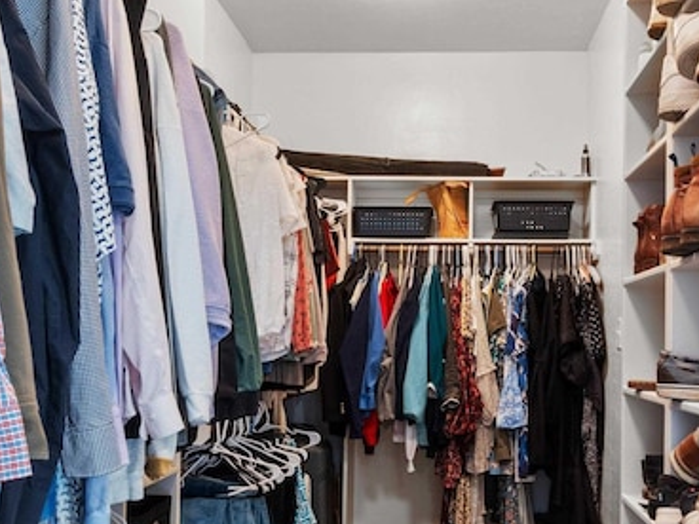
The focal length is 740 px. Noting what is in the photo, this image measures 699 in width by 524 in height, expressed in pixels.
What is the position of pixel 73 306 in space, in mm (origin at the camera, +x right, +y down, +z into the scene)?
(-322, 55, 914)

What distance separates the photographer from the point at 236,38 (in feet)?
12.4

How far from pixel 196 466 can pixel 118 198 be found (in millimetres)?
1500

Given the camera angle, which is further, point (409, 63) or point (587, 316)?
point (409, 63)

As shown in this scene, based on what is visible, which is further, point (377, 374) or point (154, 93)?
point (377, 374)

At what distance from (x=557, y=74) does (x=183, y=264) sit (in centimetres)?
306

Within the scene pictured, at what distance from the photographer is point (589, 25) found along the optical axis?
11.5ft

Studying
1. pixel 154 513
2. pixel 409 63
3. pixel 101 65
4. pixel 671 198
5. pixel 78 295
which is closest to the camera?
pixel 78 295

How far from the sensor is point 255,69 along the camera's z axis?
13.4ft

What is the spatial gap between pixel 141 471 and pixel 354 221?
243 cm

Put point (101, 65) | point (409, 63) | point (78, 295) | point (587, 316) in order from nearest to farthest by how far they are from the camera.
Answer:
1. point (78, 295)
2. point (101, 65)
3. point (587, 316)
4. point (409, 63)

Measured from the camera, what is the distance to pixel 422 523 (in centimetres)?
362

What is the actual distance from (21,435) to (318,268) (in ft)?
6.36

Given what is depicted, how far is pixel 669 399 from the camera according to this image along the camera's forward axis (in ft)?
4.99

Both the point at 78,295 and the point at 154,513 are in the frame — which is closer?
the point at 78,295

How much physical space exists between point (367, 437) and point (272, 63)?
2.05 meters

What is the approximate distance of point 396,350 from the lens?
3.25 m

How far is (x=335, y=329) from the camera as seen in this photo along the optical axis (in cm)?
335

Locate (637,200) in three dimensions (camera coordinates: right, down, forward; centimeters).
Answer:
(81, -17, 203)

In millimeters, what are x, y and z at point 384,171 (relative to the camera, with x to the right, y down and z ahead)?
(180, -435, 3661)

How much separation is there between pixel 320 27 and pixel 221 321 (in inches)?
106

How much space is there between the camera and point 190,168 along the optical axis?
1.43 meters

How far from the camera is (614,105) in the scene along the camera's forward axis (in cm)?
308
